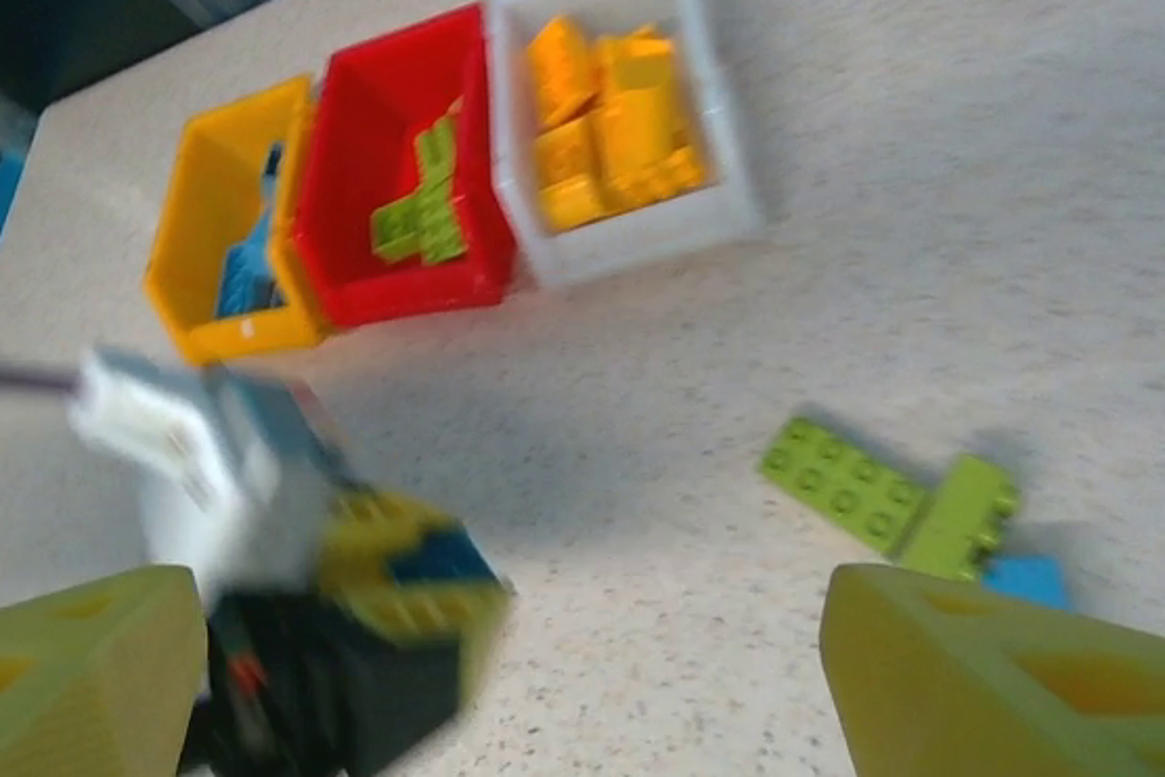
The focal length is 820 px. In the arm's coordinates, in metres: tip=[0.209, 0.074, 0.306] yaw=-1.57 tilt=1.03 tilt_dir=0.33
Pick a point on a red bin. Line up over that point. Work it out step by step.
Red bin: pixel (422, 292)
Where the gripper would land: (864, 697)
Offset right in the picture ≈ -0.193 m
Offset up in the picture ≈ 0.216 m
Picture right, in the arm's axes = (cos(yaw), sin(yaw)) = (cos(-1.57), sin(-1.57)) = (0.001, -1.000)
Picture up, in the arm's axes = (-sin(yaw), cos(yaw)) = (1.000, 0.001)
Move = offset right * picture right + offset up * picture up = -0.193 * (0.001, -1.000) + 0.216 * (1.000, 0.001) = (0.216, 0.193) m
Goal = tip + move = (0.209, 0.074) + (0.216, 0.193) = (0.425, 0.267) m
Length of the move = sqrt(0.216^2 + 0.193^2) = 0.290 m
Lined up before moving (within 0.02 m)? 0.290 >= 0.02, so no
